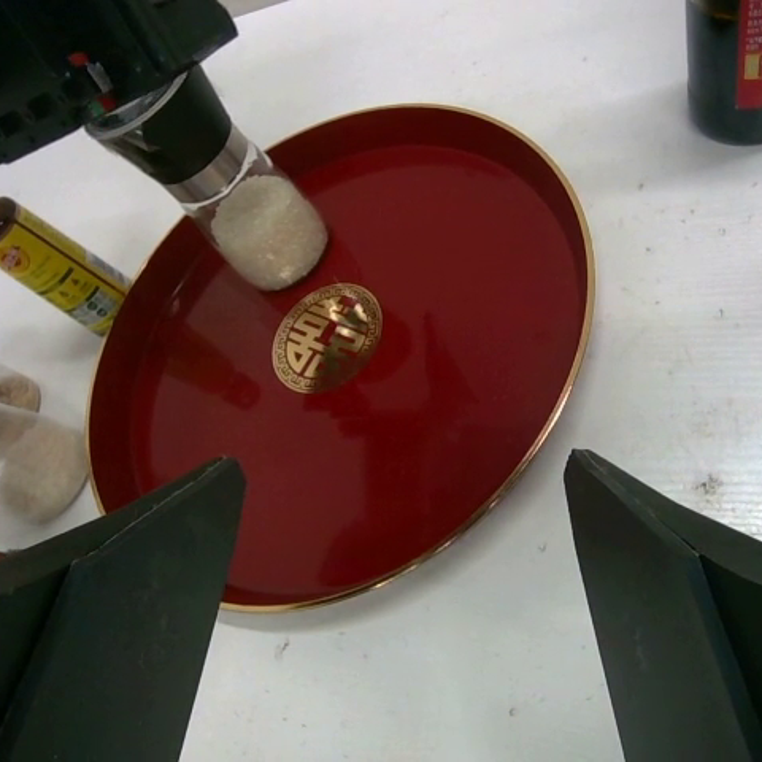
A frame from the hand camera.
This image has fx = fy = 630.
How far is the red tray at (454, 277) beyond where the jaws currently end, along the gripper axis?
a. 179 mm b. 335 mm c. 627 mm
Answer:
a
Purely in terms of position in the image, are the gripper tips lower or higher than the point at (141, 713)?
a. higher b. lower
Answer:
a
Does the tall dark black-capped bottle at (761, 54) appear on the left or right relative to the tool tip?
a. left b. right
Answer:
b
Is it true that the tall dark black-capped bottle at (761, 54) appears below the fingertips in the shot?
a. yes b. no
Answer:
b
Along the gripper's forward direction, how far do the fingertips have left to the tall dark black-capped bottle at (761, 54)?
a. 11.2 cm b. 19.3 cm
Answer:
b
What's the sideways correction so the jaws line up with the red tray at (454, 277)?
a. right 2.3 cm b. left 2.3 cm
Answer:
a
